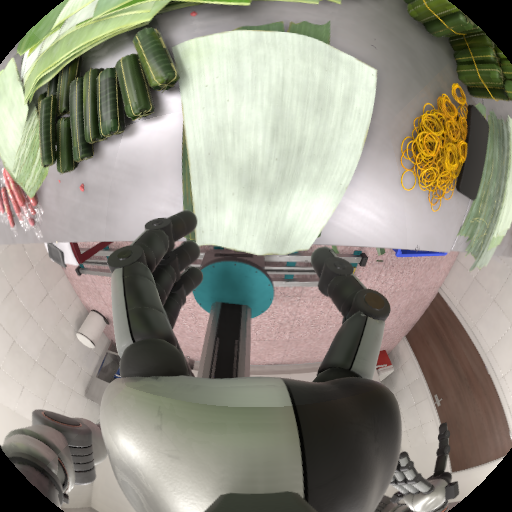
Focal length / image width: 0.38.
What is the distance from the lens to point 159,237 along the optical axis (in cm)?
8.9

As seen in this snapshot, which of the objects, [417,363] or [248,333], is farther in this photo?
[417,363]

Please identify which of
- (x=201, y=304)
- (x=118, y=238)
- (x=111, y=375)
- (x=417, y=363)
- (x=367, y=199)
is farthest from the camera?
(x=111, y=375)

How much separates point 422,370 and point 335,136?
2.634 m

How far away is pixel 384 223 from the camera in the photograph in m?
0.218

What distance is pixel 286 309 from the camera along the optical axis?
141.5cm

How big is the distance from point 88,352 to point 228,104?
267.1cm

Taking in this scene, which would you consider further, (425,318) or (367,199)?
(425,318)

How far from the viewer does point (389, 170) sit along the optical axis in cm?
17.9

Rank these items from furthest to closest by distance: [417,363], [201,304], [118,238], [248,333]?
[417,363]
[201,304]
[248,333]
[118,238]

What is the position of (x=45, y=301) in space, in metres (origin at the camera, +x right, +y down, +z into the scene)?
(-1.946, 0.421, 0.971)

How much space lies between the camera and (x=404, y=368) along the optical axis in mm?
1664

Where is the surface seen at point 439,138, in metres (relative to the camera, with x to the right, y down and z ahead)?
(0.226, -0.145, 0.127)

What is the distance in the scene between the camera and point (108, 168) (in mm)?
176

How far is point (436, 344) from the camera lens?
1261 mm

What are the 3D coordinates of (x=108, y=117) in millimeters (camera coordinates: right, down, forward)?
(-153, -144, 121)

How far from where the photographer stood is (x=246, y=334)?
0.865 meters

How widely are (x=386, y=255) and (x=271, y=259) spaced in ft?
2.719

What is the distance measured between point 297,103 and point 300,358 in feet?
7.301

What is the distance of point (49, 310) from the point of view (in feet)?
3.301

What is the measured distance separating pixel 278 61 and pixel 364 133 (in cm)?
11.1

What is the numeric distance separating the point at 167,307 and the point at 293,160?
165mm

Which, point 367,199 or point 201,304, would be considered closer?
point 367,199
